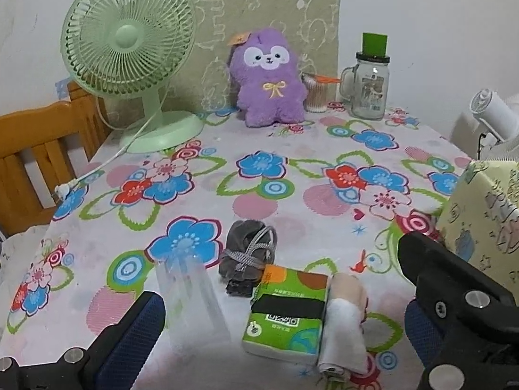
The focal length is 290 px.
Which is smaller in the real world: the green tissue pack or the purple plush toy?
the green tissue pack

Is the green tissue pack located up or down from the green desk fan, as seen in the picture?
down

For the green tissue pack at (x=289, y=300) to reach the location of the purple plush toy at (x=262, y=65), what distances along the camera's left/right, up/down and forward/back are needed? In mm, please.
left: 44 mm / up: 347 mm / forward: 298 mm

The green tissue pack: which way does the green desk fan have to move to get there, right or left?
right

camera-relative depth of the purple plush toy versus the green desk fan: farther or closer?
farther

